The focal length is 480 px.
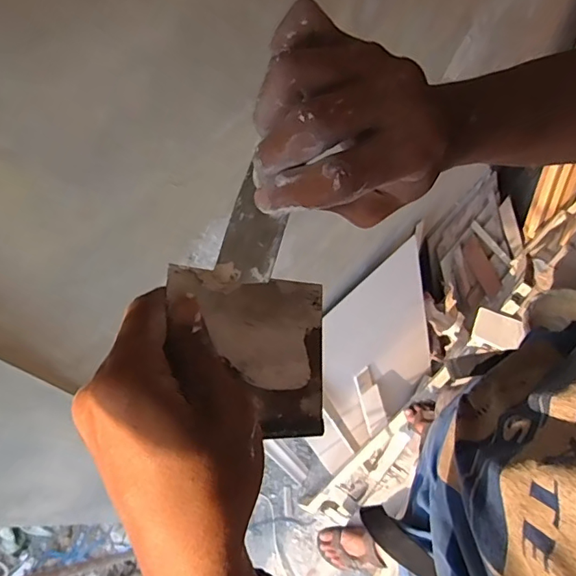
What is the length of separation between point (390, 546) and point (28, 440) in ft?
1.982

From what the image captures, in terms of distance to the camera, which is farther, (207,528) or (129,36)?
(129,36)

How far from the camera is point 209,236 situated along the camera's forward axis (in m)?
0.907

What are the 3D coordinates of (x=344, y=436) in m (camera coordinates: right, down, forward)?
(0.296, 0.773, 2.502)

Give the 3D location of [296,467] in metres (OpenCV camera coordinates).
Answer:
(0.047, 1.045, 2.794)

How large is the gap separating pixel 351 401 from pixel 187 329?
96.49 inches

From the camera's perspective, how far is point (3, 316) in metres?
0.640

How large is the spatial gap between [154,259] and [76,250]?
155 millimetres

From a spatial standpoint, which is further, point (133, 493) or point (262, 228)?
point (262, 228)

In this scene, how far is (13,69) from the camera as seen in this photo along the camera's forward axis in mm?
451

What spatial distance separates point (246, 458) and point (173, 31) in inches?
20.69

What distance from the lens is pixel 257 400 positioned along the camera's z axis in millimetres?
269

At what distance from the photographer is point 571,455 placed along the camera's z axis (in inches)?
11.15

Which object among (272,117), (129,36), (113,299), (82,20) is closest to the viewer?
(272,117)

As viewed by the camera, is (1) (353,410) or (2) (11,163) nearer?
(2) (11,163)

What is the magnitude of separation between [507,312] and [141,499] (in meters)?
1.731

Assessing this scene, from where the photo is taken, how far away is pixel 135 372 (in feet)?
0.660

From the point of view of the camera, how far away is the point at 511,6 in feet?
5.256

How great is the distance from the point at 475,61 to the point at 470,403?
1421 mm

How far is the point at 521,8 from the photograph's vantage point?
1.647 m

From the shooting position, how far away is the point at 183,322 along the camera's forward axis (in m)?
0.239

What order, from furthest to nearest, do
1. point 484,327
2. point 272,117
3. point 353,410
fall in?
point 353,410 > point 484,327 > point 272,117

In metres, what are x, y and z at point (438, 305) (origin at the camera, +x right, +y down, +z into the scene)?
(0.868, 0.103, 2.772)
